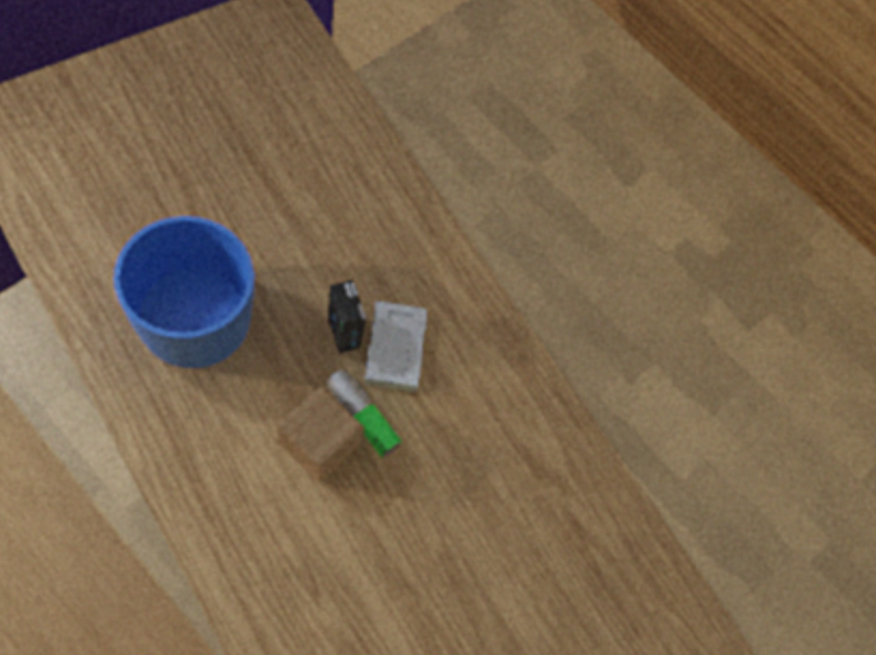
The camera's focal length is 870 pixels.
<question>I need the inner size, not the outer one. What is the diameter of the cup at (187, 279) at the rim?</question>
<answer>approx. 81 millimeters</answer>
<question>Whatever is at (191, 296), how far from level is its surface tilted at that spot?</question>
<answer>approx. 0°</answer>
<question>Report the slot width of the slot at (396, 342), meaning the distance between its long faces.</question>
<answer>approx. 19 millimeters</answer>
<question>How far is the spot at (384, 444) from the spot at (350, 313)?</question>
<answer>approx. 90 millimeters</answer>
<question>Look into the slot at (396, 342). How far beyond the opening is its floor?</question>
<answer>approx. 4 millimeters</answer>
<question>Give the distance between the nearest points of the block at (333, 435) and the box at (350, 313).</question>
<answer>approx. 42 millimeters</answer>
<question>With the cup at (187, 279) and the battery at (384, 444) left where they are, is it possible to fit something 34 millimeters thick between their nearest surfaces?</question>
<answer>yes</answer>
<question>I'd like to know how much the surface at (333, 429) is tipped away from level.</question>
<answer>approx. 0°</answer>
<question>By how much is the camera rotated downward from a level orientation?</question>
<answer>approx. 63°</answer>
